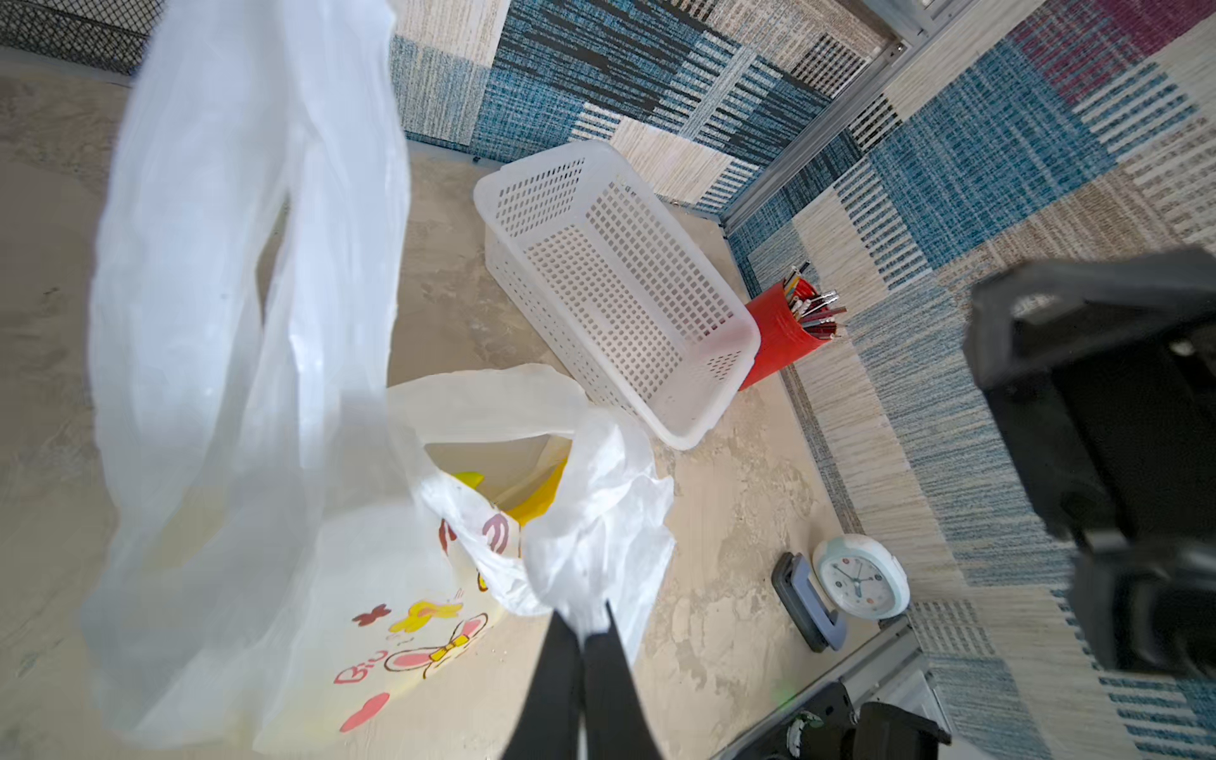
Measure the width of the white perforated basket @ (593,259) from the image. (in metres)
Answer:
0.360
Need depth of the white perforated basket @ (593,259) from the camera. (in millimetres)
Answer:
645
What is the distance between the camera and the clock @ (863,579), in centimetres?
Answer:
57.8
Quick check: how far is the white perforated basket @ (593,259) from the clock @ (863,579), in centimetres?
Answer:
56.5
